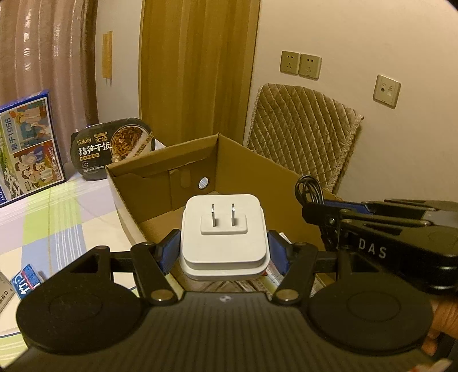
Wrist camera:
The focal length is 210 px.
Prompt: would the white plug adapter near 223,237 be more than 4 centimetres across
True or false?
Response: True

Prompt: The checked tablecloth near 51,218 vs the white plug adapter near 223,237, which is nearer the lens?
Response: The white plug adapter

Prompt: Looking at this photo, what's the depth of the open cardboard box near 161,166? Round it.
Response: 33 centimetres

